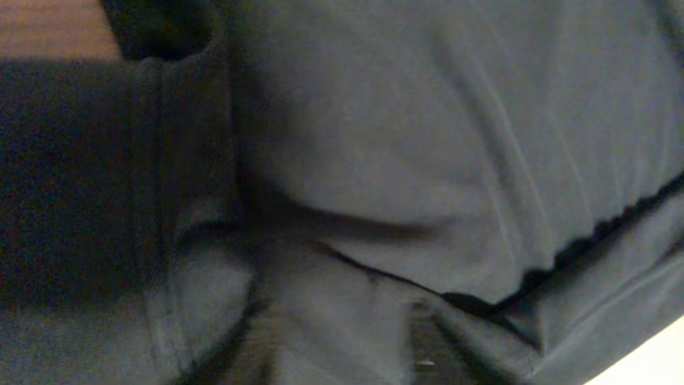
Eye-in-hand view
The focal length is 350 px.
[INFO] the fabric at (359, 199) distance from viewpoint (inches): 6.8
[INFO] the fabric horizontal offset from tool tip (inches; use signs: + is right): 0.3
